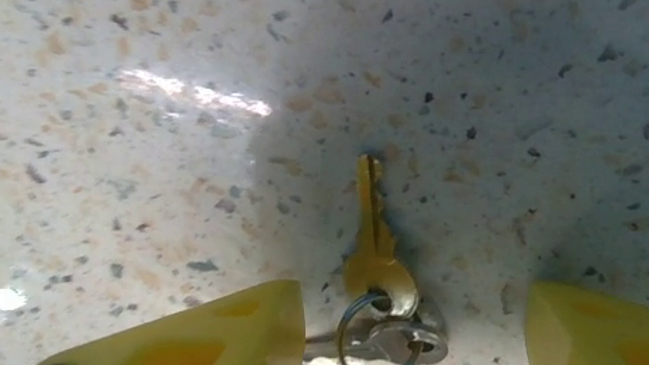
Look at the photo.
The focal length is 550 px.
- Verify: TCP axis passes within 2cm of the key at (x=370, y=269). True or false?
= true
